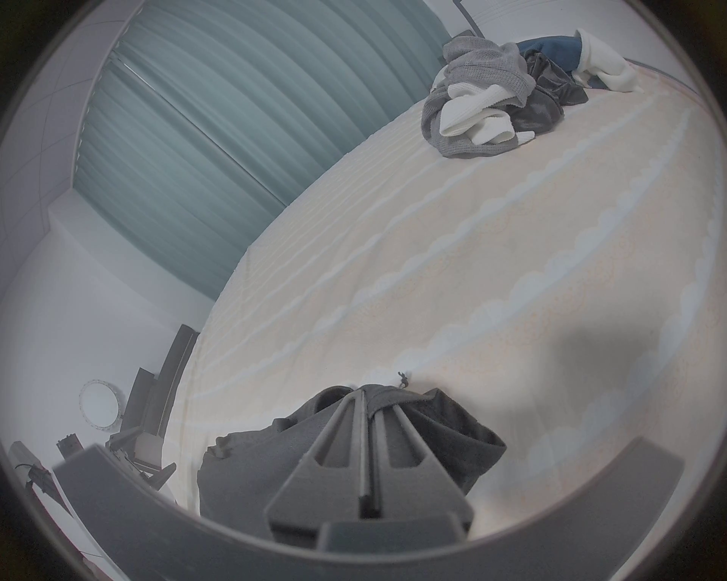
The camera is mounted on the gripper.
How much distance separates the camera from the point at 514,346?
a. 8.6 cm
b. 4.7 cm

a

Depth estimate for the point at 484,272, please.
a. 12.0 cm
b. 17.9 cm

a

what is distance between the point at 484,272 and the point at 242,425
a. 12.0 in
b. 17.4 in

a

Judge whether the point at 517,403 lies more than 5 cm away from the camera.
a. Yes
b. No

a

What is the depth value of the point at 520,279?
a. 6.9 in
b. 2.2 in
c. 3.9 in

c

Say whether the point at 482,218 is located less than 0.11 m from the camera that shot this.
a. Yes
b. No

b

